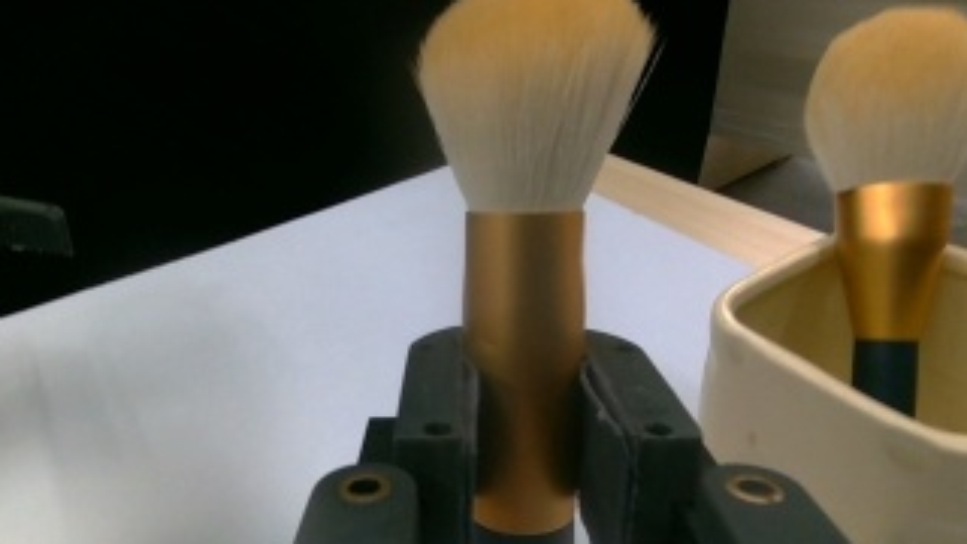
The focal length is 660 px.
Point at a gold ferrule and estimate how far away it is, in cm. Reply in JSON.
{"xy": [521, 288], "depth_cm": 7.8}
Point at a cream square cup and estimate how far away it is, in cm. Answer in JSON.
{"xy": [944, 485], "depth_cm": 14.3}
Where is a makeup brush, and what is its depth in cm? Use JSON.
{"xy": [905, 86], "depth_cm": 17.9}
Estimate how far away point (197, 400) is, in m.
0.364
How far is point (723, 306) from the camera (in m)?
0.187
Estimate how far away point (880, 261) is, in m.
0.189
